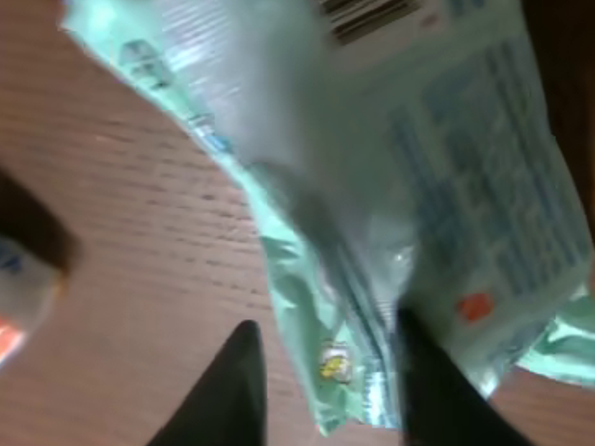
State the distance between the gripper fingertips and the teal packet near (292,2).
Right now, the teal packet near (292,2) is 2.4 in from the gripper tips.
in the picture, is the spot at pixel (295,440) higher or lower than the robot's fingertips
In the picture, the spot at pixel (295,440) appears lower than the robot's fingertips.
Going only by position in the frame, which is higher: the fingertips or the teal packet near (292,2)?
The teal packet near (292,2) is higher in the frame.
